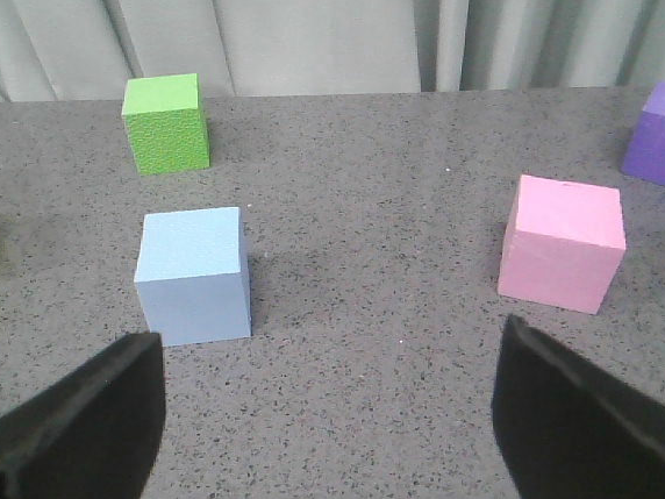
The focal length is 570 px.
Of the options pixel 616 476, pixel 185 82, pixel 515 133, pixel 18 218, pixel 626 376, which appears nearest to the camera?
pixel 616 476

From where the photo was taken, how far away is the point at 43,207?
46.7cm

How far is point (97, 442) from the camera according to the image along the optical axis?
8.2 cm

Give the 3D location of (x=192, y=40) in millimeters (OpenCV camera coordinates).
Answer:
(-137, -204, 552)

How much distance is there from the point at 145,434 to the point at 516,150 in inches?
18.83

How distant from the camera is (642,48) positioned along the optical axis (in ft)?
2.018

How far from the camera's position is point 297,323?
37.4 centimetres

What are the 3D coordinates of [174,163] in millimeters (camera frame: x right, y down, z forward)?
(-137, -75, 494)

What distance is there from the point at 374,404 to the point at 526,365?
242 millimetres

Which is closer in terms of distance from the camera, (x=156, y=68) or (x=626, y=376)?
(x=626, y=376)

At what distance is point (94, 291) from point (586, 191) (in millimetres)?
338

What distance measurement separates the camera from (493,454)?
0.308m

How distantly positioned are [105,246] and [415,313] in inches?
9.34

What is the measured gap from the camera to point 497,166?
49.9 cm

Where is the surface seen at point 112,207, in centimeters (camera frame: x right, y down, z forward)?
(-18.0, -3.4, 46.5)

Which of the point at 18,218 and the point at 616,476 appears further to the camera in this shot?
the point at 18,218

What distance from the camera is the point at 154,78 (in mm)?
497

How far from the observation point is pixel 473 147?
0.523 m

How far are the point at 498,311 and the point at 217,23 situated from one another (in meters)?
0.386

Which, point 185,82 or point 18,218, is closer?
point 18,218

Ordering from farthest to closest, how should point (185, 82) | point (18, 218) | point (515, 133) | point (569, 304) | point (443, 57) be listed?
point (443, 57)
point (515, 133)
point (185, 82)
point (18, 218)
point (569, 304)

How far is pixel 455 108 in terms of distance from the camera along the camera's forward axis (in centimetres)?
57.4

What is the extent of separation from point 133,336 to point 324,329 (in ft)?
0.894
